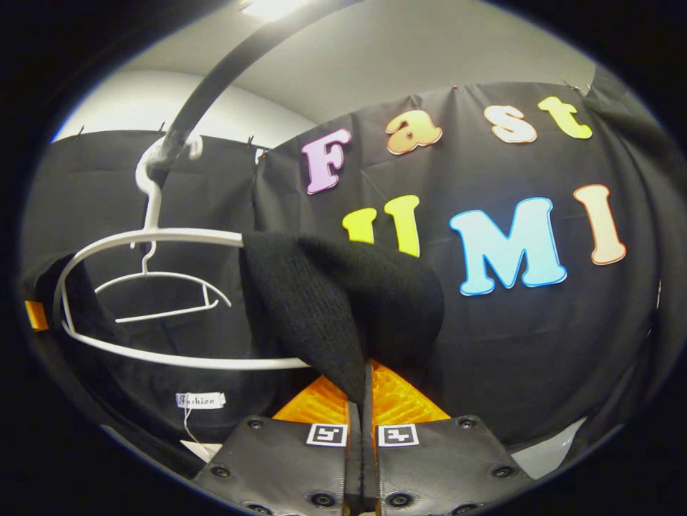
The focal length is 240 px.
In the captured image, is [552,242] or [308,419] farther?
[552,242]

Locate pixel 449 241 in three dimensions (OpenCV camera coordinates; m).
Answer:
(0.328, -0.061, 0.656)

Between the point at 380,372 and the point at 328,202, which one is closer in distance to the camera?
the point at 380,372

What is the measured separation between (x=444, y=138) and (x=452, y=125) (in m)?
0.08

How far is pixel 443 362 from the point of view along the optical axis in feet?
1.99

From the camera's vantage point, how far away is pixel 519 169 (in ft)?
1.72

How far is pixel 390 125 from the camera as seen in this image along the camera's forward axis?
0.81 meters

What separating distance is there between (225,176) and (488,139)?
130.6 centimetres

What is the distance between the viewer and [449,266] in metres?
0.65

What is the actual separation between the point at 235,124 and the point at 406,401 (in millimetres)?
2787

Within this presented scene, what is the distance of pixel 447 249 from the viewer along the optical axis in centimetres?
65.6

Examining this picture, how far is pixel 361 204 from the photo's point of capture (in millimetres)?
852

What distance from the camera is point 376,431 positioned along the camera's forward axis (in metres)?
0.06

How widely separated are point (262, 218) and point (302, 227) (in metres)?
0.28

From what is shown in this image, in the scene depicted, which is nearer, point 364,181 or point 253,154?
point 364,181

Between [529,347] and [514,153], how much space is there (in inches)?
28.34

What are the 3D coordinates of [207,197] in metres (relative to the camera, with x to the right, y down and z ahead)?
(-0.730, -0.366, 1.025)

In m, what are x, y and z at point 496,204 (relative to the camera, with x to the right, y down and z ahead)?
(0.469, -0.193, 0.575)

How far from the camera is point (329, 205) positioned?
0.93 meters

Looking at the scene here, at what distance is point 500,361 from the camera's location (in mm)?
508

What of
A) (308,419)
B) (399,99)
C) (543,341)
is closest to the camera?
(308,419)

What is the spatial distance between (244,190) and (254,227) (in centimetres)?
28.6

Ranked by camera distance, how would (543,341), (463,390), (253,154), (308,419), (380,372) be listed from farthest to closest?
1. (253,154)
2. (463,390)
3. (543,341)
4. (380,372)
5. (308,419)
